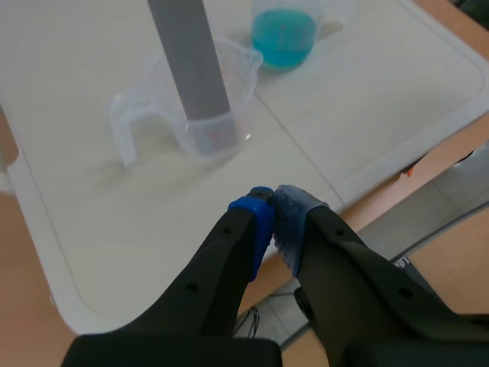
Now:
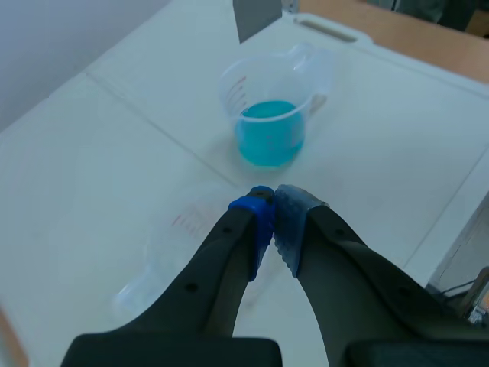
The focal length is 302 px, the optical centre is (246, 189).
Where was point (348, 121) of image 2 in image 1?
[354, 50]
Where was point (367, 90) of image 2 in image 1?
[380, 30]
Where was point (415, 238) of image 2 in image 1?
[375, 152]
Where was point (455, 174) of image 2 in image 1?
[427, 116]
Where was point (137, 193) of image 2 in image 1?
[150, 55]
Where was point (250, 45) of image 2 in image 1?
out of view
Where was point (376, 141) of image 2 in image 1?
[372, 72]
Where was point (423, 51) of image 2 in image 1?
hidden
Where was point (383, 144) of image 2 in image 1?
[377, 76]
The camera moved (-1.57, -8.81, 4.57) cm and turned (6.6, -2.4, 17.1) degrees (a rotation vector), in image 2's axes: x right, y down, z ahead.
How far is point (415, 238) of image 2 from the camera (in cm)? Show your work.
In image 1: (375, 152)
Lens distortion: small
With the camera's turn undone = (375, 152) rotated by (-6.6, 2.4, -17.1) degrees = (376, 148)
Shift in y = 148 − 238 = -90 px
Pixels from centre = 148 − 189 = -41 px
Depth = (focal length × move down − pixels from centre × move ahead) / shift = (302 × (-8.81) − (-41) × 4.57) / (-90) = (-2660.62 − (-187.37)) / (-90) = -2473.25 / (-90) = 27.5 cm
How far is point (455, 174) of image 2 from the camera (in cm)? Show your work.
In image 1: (427, 116)
Lens distortion: small
With the camera's turn undone = (427, 116) rotated by (-6.6, 2.4, -17.1) degrees = (414, 99)
Shift in y = 99 − 174 = -75 px
Pixels from centre = 99 − 189 = -90 px
Depth = (focal length × move down − pixels from centre × move ahead) / shift = (302 × (-8.81) − (-90) × 4.57) / (-75) = (-2660.62 − (-411.3)) / (-75) = -2249.32 / (-75) = 30.0 cm
